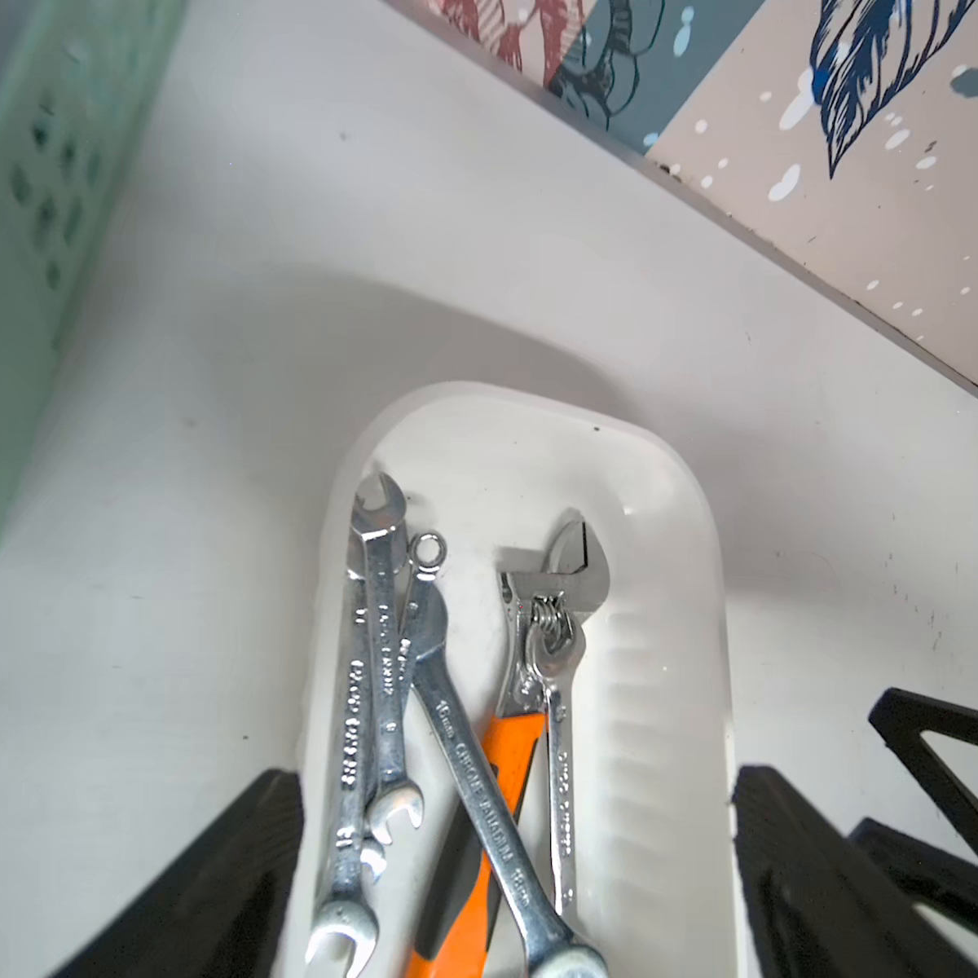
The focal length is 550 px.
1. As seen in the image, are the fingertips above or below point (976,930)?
Above
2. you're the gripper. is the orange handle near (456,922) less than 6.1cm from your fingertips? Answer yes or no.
No
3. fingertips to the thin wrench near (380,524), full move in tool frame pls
Left: 5.6cm, down: 2.7cm, forward: 12.6cm
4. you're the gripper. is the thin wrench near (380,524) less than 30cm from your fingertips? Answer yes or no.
Yes
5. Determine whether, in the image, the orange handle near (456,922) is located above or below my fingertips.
Below
